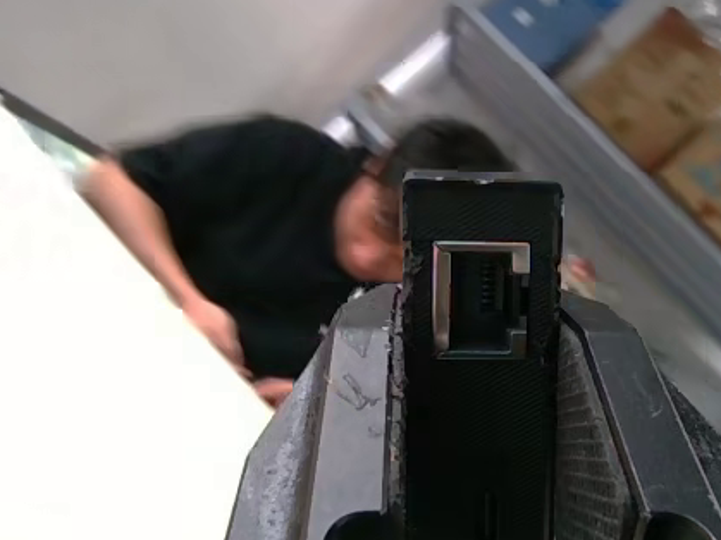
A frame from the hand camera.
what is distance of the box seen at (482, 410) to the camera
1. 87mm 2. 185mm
1. 87mm

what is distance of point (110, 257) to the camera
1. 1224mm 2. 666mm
2. 666mm

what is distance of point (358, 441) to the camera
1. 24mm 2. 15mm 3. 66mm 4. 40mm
3. 66mm

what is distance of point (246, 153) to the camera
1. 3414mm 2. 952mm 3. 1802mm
2. 952mm

